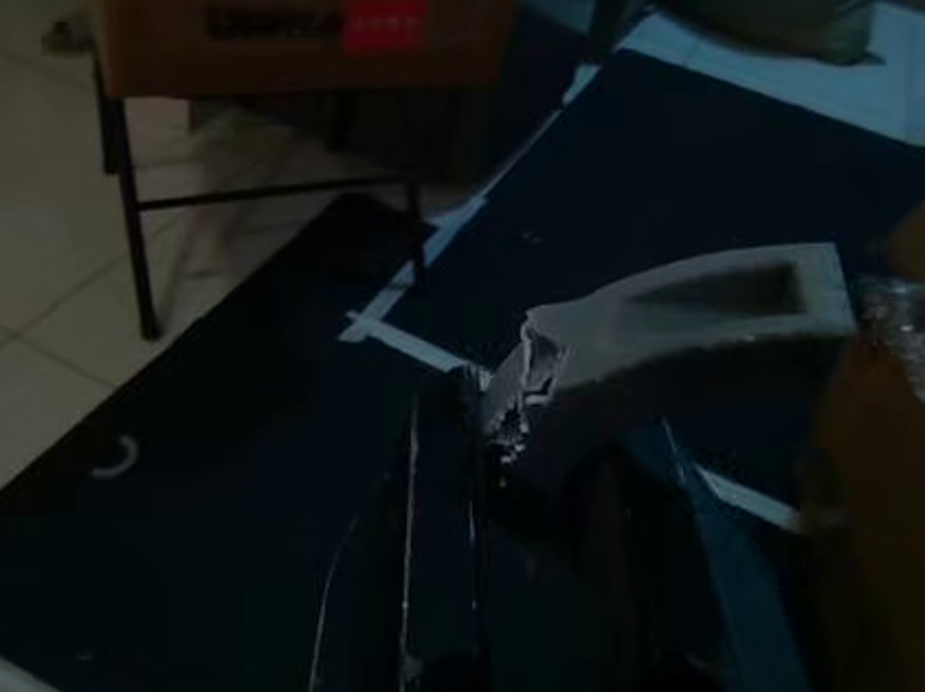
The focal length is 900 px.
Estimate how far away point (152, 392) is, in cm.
110.0
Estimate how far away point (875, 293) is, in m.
0.915
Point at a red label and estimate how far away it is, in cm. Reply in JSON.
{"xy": [379, 25], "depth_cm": 95.1}
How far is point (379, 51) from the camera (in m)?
0.974
